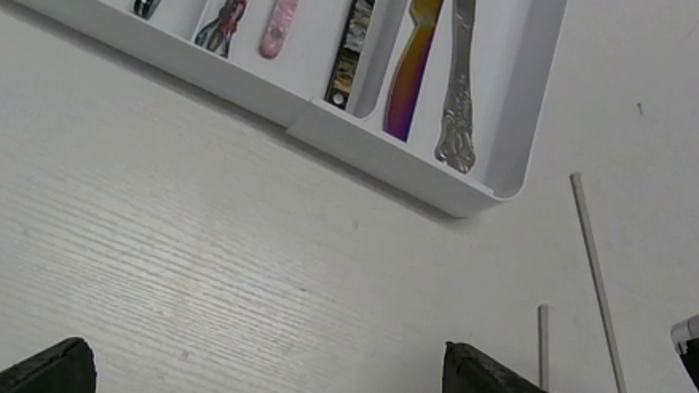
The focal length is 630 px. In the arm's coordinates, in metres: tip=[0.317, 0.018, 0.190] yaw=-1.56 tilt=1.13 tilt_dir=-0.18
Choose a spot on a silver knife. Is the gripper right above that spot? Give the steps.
Silver knife: pixel (462, 56)
Where the gripper would land: (147, 386)
Offset right in the picture: about 0.190 m
Offset up in the picture: about 0.215 m
Picture right, in the arm's axes = (cos(yaw), sin(yaw)) = (cos(-1.56), sin(-1.56)) = (0.011, -1.000)
Picture up, in the arm's axes = (-sin(yaw), cos(yaw)) = (1.000, 0.011)
Move = offset right * picture right + offset up * picture up = 0.190 * (0.011, -1.000) + 0.215 * (1.000, 0.011) = (0.217, -0.188) m
Target = tip + move = (0.317, 0.018) + (0.217, -0.188) = (0.534, -0.170) m
Distance to move = sqrt(0.217^2 + (-0.188)^2) = 0.287 m
Lined up (within 0.02 m)? 0.287 >= 0.02, so no
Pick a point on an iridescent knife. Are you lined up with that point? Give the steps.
Iridescent knife: pixel (420, 31)
Where the gripper would land: (147, 386)
Offset right in the picture: about 0.158 m
Offset up in the picture: about 0.225 m
Picture right, in the arm's axes = (cos(yaw), sin(yaw)) = (cos(-1.56), sin(-1.56)) = (0.011, -1.000)
Picture up, in the arm's axes = (-sin(yaw), cos(yaw)) = (1.000, 0.011)
Move = offset right * picture right + offset up * picture up = 0.158 * (0.011, -1.000) + 0.225 * (1.000, 0.011) = (0.227, -0.156) m
Target = tip + move = (0.317, 0.018) + (0.227, -0.156) = (0.544, -0.138) m
Distance to move = sqrt(0.227^2 + (-0.156)^2) = 0.275 m
Lined up (within 0.02 m)? 0.275 >= 0.02, so no
